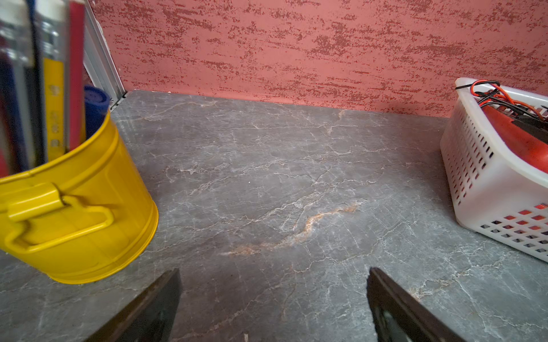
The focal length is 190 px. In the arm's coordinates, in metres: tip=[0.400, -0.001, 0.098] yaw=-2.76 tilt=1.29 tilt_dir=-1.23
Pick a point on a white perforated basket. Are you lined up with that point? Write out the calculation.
White perforated basket: at (499, 189)
Where the gripper would land if lowered straight down: (258, 321)
Error right in the image ~ 0.227 m
Error up in the image ~ 0.090 m
Image right, in the arm's axes = (cos(yaw), sin(yaw)) = (cos(-2.76), sin(-2.76)) = (-0.928, -0.372)
Image up, in the arm's axes = (-sin(yaw), cos(yaw)) = (0.372, -0.928)
Move = error right * image right + error up * image up = 0.227 * (-0.928, -0.372) + 0.090 * (0.372, -0.928) = (-0.177, -0.168) m
New position = tip + move = (0.400, -0.001) + (-0.177, -0.168) = (0.223, -0.169) m
Length of the move = sqrt((-0.177)**2 + (-0.168)**2) = 0.244 m
Lined up (within 0.02 m)? 0.244 >= 0.02, so no
